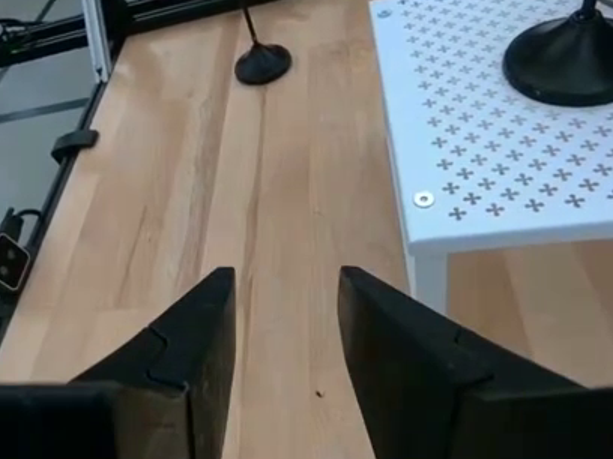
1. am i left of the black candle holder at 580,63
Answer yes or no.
Yes.
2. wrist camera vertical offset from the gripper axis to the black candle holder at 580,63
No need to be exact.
0.04 metres up.
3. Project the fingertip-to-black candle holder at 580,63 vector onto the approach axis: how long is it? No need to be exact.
0.16 metres.
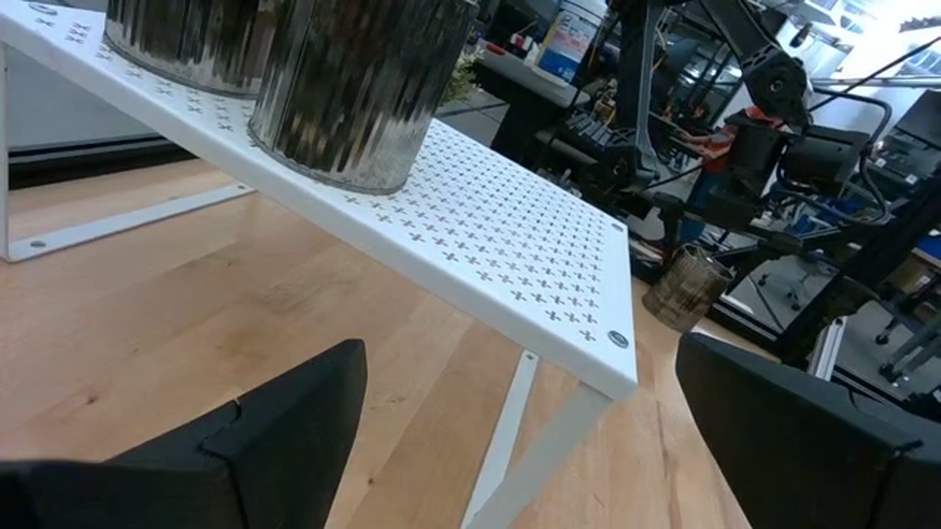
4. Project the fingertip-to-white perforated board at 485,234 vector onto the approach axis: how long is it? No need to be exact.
0.13 metres.
